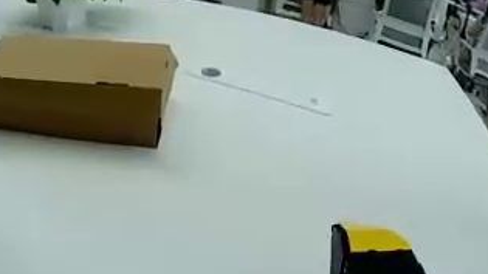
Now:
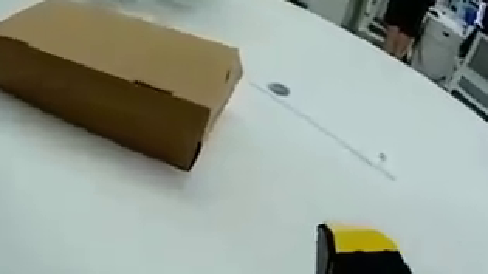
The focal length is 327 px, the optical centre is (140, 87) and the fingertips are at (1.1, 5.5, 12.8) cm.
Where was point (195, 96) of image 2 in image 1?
[147, 83]
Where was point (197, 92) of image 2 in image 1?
[146, 81]
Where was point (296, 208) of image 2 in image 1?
[251, 160]
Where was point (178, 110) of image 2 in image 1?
[135, 99]
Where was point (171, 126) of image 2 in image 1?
[130, 115]
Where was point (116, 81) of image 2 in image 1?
[80, 87]
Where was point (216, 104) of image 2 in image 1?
[164, 87]
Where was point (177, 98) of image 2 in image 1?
[133, 87]
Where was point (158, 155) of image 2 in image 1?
[124, 141]
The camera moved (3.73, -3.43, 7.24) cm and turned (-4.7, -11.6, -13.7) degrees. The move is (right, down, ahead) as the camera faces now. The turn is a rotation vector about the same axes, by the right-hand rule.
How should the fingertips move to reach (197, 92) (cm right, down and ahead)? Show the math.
Same point in image 1: (146, 81)
Lens distortion: small
Corrected for the turn = (146, 81) rotated by (4.7, 11.6, 13.7) degrees = (218, 63)
Disparity in y = 63 - 92 = -29 px
Pixels from centre = 63 - 87 = -24 px
Depth = (focal length × move down - pixels from centre × move ahead) / disparity = (327 × (-3.43) - (-24) × 7.24) / (-29) = (-1121.61 - (-173.76)) / (-29) = -947.85 / (-29) = 32.7 cm
Right of the camera = (x - centre x) × depth / focal length = (197 - 140) × 32.7 / 327 = 5.7 cm
Down from the camera = (y - centre y) × depth / focal length = (92 - 87) × 32.7 / 327 = 0.5 cm
From the fingertips = (right, down, depth) - fingertips = (5.7, 0.5, 32.7) - (1.1, 5.5, 12.8) = (4.6, -5.0, 19.9) cm
Would closing now pinch that exact spot? no
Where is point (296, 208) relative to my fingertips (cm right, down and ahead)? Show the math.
Same point in image 1: (251, 160)
Lens distortion: too large to triangulate
Depth ≈ 31.4 cm
Right of the camera ≈ 17.2 cm
Down from the camera ≈ 13.4 cm
From the fingertips = (right, down, depth) - fingertips = (17.2, 13.4, 31.4) - (1.1, 5.5, 12.8) = (16.1, 7.9, 18.6) cm
Would closing now pinch that exact spot? no
